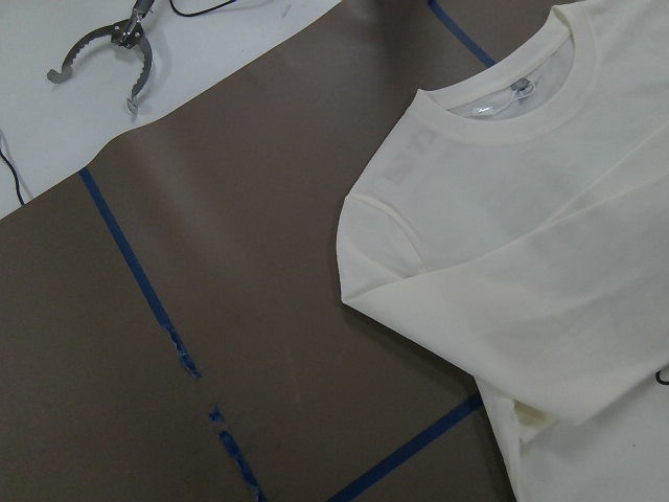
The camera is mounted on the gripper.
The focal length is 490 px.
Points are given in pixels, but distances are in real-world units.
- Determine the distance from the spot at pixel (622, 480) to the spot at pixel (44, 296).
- ~51.1 cm
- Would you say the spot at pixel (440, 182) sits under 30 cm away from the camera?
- No
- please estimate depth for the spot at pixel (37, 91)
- ~67.8 cm
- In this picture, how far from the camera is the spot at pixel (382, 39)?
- ~50.8 cm
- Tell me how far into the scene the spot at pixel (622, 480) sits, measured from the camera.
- ~35.0 cm
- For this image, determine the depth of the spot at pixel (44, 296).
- ~46.0 cm
